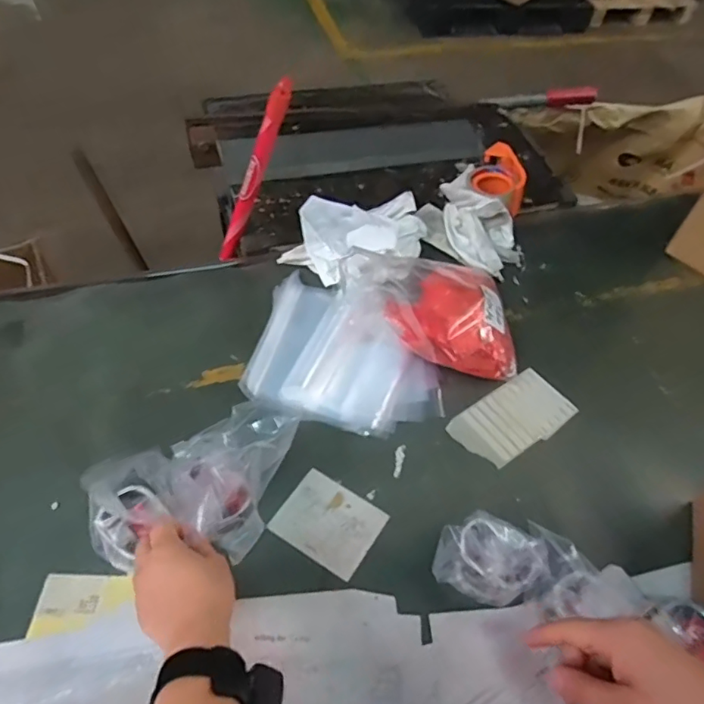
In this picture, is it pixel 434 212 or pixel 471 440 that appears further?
pixel 434 212

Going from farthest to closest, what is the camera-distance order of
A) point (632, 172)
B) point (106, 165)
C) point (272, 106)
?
point (106, 165) → point (632, 172) → point (272, 106)

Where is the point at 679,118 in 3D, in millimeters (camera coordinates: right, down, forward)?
(856, -608, 1395)

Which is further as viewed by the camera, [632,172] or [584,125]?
[632,172]

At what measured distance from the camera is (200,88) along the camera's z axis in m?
2.229

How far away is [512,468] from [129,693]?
0.445m

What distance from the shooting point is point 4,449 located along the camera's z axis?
23.95 inches

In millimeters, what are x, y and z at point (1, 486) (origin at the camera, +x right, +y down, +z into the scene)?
(-375, 145, 583)

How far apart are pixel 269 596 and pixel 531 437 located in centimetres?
35.5

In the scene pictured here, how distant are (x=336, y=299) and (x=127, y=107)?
1969mm

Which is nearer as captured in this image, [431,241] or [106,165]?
[431,241]

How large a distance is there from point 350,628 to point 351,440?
204mm

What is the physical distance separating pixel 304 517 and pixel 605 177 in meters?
1.430

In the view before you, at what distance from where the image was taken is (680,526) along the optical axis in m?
0.589

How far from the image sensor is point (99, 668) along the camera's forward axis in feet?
1.565

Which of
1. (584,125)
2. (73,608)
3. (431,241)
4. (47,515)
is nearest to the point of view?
(73,608)

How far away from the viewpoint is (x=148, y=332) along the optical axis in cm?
71.9

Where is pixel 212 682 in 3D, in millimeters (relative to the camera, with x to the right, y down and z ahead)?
(-93, 222, 354)

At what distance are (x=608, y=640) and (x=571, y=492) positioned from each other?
282mm

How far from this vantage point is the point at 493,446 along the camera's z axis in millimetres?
641

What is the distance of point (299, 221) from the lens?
34.02 inches

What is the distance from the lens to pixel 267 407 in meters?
0.511

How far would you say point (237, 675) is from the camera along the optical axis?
369 mm
